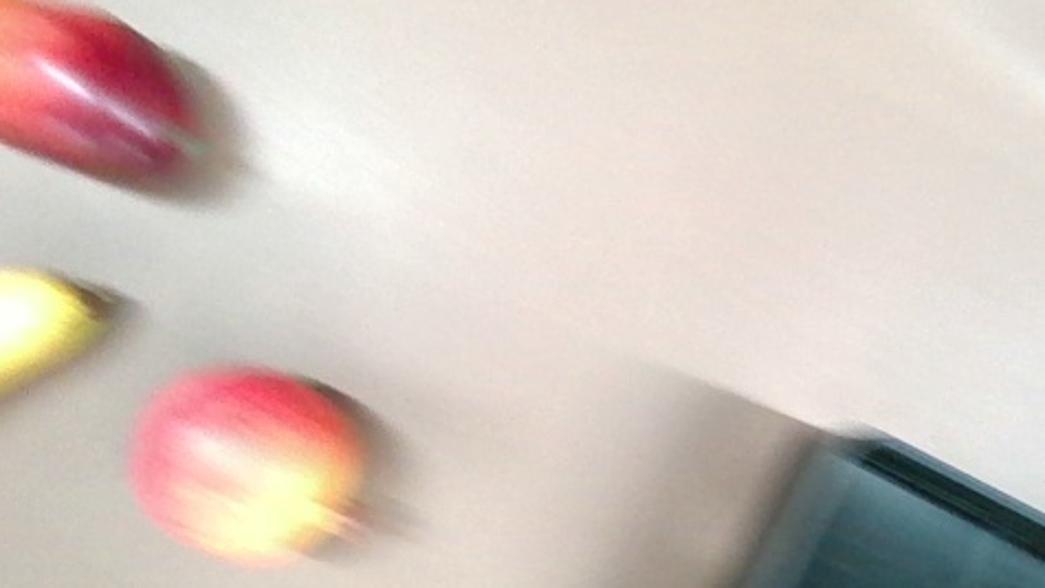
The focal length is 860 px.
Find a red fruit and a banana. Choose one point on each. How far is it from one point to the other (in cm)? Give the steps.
Red fruit: pixel (53, 80), depth ≈ 33.0 cm
Banana: pixel (9, 322), depth ≈ 35.6 cm
Offset in the image plane ≈ 10.1 cm
Depth offset = 35.6 - 33.0 = 2.6 cm
Distance = √(offset in the image plane² + depth offset²) = √(10.1² + 2.6²) = 10.4 cm
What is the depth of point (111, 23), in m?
0.347
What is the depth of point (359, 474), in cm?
39.0
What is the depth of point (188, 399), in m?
0.329
